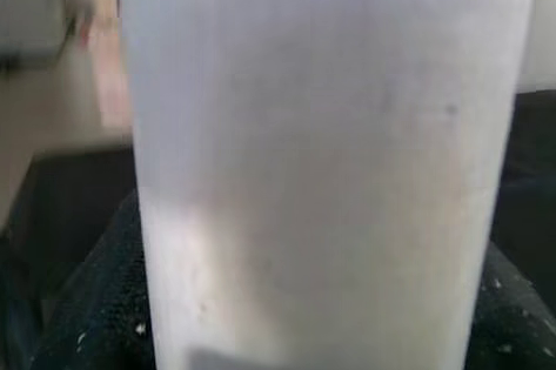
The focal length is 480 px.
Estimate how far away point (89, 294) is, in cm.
6.2
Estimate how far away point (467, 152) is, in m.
0.057
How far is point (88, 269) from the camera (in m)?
0.065
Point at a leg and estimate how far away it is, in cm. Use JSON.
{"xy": [329, 120], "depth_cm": 5.4}
